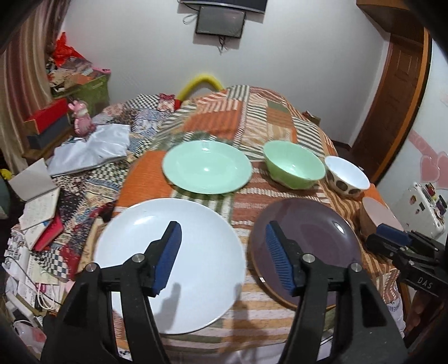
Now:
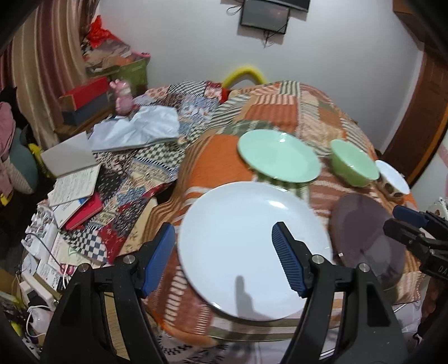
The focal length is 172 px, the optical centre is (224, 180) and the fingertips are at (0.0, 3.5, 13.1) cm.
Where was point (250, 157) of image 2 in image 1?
[172, 172]
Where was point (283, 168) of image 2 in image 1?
[206, 180]
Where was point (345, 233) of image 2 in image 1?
[266, 245]
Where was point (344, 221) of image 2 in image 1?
[265, 232]
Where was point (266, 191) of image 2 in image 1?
[180, 206]
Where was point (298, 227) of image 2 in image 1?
[208, 242]
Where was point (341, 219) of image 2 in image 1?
[263, 229]
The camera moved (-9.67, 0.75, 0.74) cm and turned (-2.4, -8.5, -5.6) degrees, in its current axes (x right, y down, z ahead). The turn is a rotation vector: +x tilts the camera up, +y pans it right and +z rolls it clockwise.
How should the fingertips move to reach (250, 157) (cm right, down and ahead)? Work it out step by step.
Match in image 1: (172, 172)
Lens distortion: small
Without the rotation = (172, 172) rotated by (2.4, 8.5, 5.6) degrees = (200, 161)
Disparity in x = 200 - 250 = -50 px
Pixels from centre = 200 - 224 = -24 px
Depth = (focal length * move right - pixels from centre * move ahead) / disparity = (172 * (-9.67) - (-24) * 0.74) / (-50) = (-1663.24 - (-17.76)) / (-50) = -1645.48 / (-50) = 32.9 cm
Right of the camera ~ 5.1 cm
Down from the camera ~ -4.5 cm
Offset = (right, down, depth) - fingertips = (5.1, -4.5, 32.9) - (0.0, 3.5, 13.1) = (5.1, -8.0, 19.8) cm
Would closing now pinch that exact spot? no
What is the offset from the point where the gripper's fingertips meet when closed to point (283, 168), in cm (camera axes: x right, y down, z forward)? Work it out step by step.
Match in image 1: (206, 180)
Lens distortion: small
Without the rotation = (206, 180) rotated by (2.4, 8.5, 5.6) degrees = (232, 172)
Disparity in x = 232 - 283 = -51 px
Pixels from centre = 232 - 224 = 8 px
Depth = (focal length * move right - pixels from centre * move ahead) / disparity = (172 * (-9.67) - 8 * 0.74) / (-51) = (-1663.24 - 5.92) / (-51) = -1669.16 / (-51) = 32.7 cm
Right of the camera ~ 11.8 cm
Down from the camera ~ -2.4 cm
Offset = (right, down, depth) - fingertips = (11.8, -2.4, 32.7) - (0.0, 3.5, 13.1) = (11.8, -5.9, 19.6) cm
Would closing now pinch that exact spot? no
